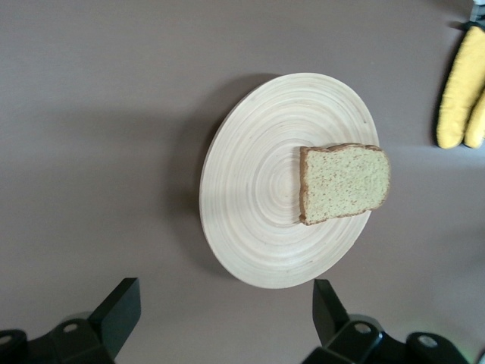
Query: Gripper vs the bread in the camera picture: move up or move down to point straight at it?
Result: Up
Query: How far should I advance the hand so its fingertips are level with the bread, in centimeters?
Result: 28.4cm
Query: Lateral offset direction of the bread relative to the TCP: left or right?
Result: Right
